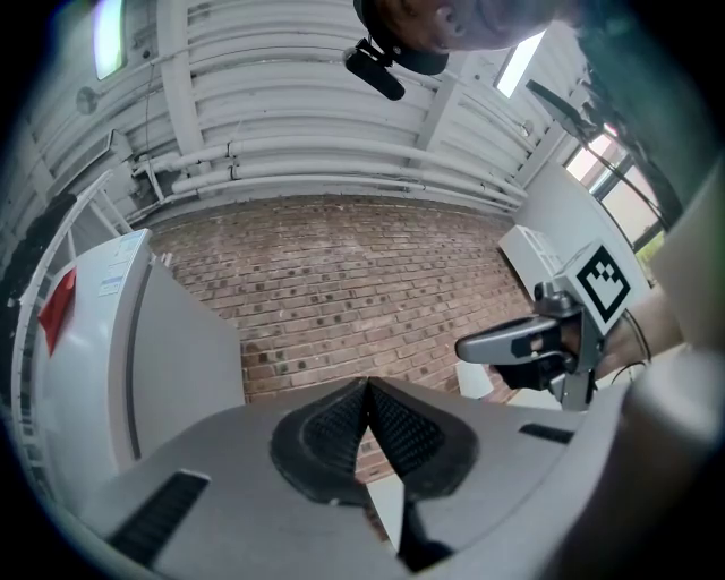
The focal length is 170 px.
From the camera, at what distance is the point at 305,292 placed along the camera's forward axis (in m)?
0.849

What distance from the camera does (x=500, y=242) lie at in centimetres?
137.6

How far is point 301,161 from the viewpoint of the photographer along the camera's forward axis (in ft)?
3.260

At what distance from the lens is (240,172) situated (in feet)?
2.847

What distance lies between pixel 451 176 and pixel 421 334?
1676 mm

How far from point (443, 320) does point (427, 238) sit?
66.8 centimetres

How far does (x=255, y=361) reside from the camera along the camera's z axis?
643 mm

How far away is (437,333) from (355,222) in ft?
3.007

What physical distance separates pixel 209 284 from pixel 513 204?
137.35 inches

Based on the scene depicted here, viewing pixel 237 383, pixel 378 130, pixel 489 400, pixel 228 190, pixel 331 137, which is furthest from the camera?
pixel 378 130

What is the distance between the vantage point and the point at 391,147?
3.405ft

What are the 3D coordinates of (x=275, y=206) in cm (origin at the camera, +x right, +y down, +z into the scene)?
(-65.3, -61.6, 111.9)

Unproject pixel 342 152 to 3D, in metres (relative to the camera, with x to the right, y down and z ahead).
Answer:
(-0.165, -1.089, 1.136)

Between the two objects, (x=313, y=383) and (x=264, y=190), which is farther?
(x=264, y=190)

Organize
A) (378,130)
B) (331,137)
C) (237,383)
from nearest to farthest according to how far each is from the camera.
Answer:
(237,383)
(331,137)
(378,130)

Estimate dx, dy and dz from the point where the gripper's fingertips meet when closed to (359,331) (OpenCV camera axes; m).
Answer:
(-0.026, 0.152, 0.701)

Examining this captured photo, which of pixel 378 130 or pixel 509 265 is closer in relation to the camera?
pixel 378 130

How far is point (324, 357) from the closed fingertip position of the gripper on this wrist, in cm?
68.5

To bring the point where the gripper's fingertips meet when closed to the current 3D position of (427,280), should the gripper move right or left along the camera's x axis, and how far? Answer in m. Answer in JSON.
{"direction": "right", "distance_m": 0.404}

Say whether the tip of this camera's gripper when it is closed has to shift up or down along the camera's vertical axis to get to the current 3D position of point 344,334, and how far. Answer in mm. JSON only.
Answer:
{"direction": "down", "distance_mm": 163}

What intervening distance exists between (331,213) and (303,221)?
22.1 cm

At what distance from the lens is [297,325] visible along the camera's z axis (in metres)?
0.761

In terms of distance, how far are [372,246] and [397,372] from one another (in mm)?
765

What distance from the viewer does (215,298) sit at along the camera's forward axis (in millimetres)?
724

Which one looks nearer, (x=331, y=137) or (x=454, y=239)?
(x=331, y=137)

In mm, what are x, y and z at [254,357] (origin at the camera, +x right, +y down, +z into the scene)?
(-483, 303, 651)

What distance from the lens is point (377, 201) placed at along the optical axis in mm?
1382
